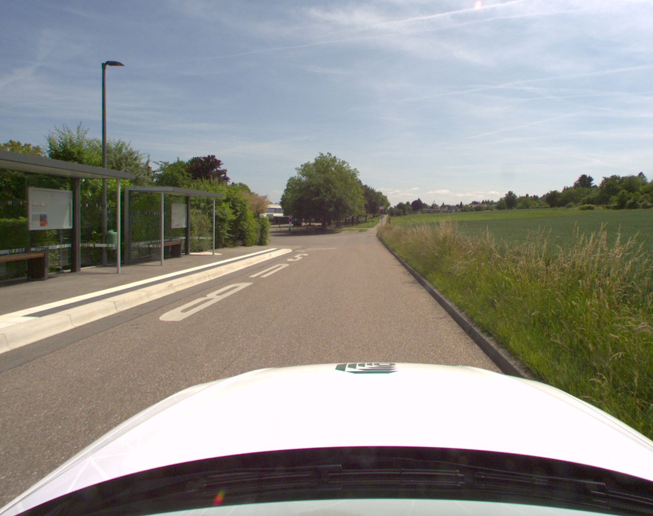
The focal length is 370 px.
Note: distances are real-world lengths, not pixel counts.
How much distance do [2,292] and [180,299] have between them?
313 cm

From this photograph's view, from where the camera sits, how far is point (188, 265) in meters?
12.2

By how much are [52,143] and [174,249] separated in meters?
5.14

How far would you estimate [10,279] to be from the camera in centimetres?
902

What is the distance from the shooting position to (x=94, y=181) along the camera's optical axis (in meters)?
12.1

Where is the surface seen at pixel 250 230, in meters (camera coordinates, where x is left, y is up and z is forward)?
(5.00, 1.91, 25.18)

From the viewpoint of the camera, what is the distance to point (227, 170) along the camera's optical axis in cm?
6392

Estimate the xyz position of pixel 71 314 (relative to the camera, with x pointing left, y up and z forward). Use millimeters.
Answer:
(3893, -823, 6176)

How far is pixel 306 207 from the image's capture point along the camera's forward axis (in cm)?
7105

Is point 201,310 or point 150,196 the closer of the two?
point 201,310

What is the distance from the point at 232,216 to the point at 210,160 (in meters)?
48.6

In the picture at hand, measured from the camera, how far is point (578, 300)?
127 inches

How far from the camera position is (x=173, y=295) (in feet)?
28.0

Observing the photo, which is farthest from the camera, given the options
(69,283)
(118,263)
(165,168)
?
(165,168)

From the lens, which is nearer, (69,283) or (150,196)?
(69,283)

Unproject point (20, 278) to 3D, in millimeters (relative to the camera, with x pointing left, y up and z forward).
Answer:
(6974, -423, 9255)

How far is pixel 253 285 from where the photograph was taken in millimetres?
9713

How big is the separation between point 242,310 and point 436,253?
4768mm

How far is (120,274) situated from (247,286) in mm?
3407

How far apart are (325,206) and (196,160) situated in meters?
22.5

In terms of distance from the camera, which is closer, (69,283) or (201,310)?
(201,310)

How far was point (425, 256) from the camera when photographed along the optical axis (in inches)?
404

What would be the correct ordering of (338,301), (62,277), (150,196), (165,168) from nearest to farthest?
(338,301)
(62,277)
(150,196)
(165,168)
